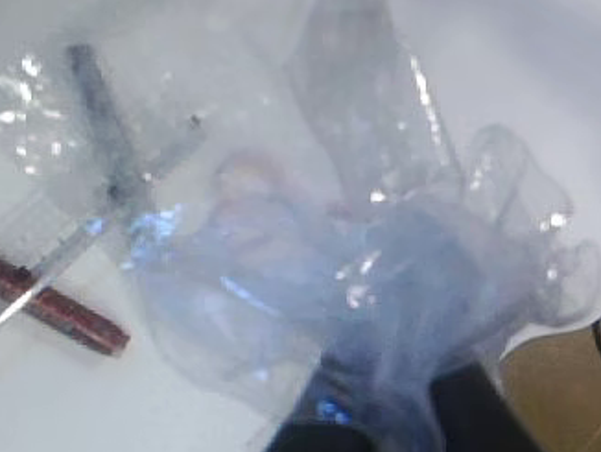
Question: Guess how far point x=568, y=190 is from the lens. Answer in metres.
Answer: Point x=568, y=190 sits about 0.506 metres away.

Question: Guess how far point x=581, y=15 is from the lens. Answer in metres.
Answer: Point x=581, y=15 sits about 0.533 metres away.

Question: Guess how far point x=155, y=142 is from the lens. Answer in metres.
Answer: Point x=155, y=142 sits about 0.439 metres away.

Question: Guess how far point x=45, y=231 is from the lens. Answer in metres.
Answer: Point x=45, y=231 sits about 0.413 metres away.

